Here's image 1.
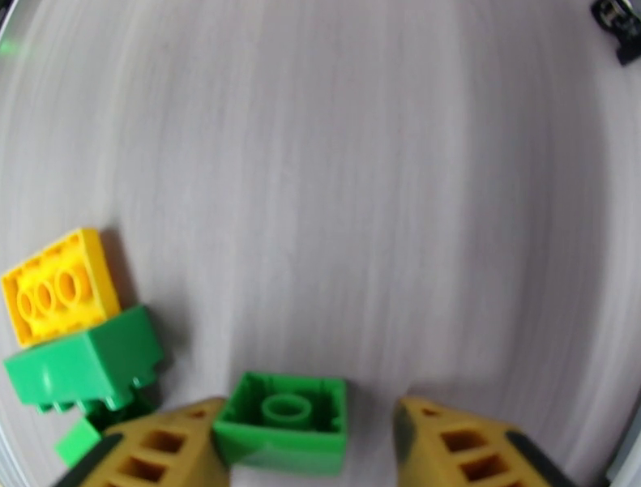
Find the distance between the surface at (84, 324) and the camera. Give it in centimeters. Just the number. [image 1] 9.1
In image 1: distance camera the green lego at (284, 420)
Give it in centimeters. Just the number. 7.6
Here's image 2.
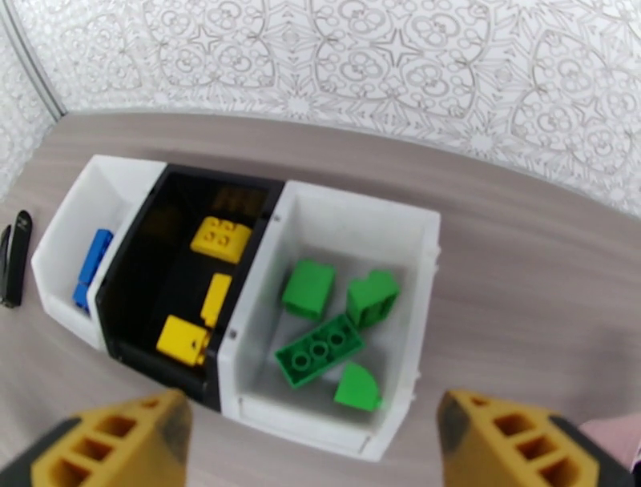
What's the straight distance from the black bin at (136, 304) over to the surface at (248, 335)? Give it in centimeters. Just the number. 12.6
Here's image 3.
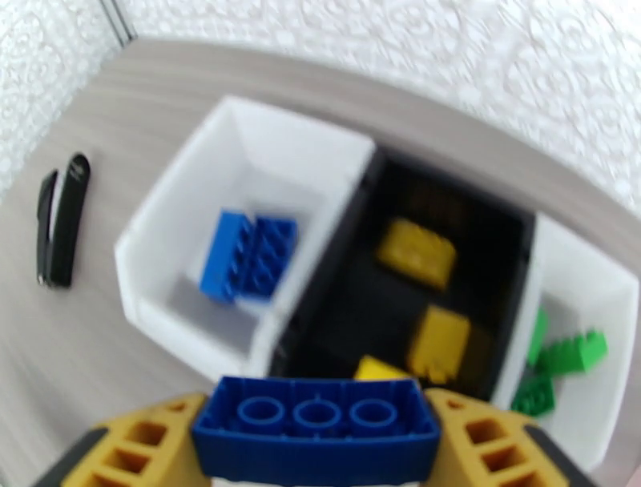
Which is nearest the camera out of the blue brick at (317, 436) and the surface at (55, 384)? blue brick at (317, 436)
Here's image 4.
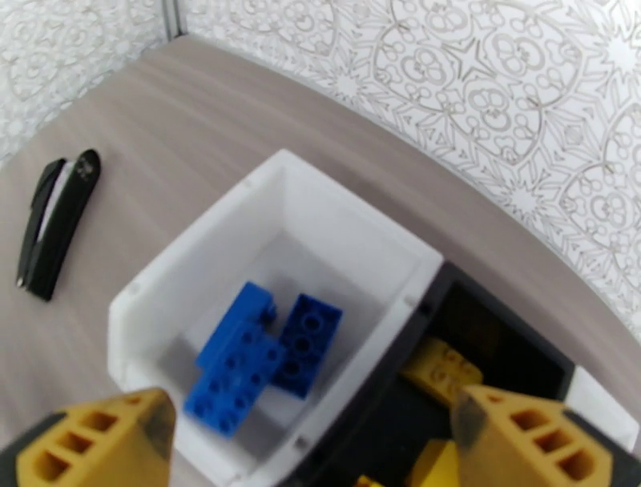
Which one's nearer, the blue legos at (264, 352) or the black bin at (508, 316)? black bin
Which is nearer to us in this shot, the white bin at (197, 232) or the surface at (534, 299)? white bin at (197, 232)
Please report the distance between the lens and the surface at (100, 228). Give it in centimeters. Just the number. 25.6
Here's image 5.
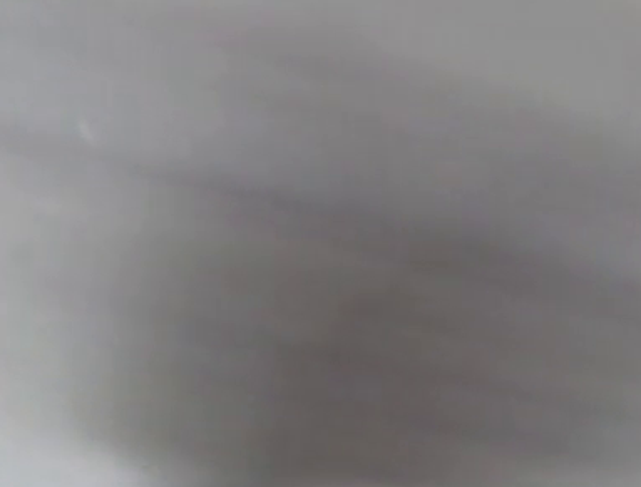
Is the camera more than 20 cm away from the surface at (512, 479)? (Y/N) N
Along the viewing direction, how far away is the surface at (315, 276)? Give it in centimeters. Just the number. 13.0
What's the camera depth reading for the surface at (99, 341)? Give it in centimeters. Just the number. 12.7
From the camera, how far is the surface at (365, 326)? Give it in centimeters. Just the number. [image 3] 23.9
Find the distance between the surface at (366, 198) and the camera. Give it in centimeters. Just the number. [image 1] 9.5
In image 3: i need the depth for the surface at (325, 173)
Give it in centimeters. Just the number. 25.2
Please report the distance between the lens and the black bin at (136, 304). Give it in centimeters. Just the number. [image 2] 26.4
